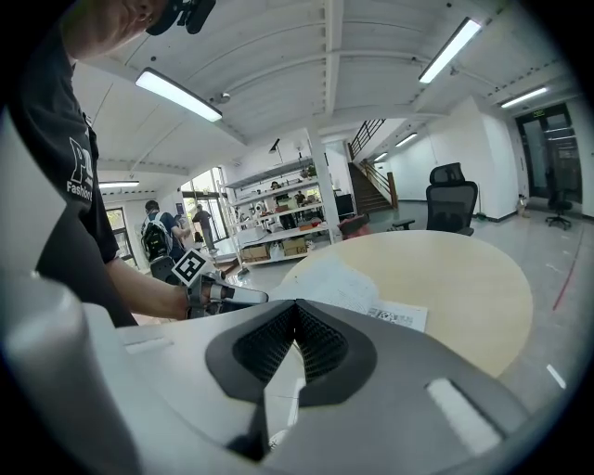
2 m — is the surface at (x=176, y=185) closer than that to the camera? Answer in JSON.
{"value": false}
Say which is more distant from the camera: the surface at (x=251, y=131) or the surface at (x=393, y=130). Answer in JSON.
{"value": "surface at (x=393, y=130)"}
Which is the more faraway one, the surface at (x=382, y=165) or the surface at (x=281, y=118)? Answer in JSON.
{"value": "surface at (x=382, y=165)"}
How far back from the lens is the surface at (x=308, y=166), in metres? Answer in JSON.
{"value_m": 2.71}
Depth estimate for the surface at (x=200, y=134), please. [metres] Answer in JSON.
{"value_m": 2.01}
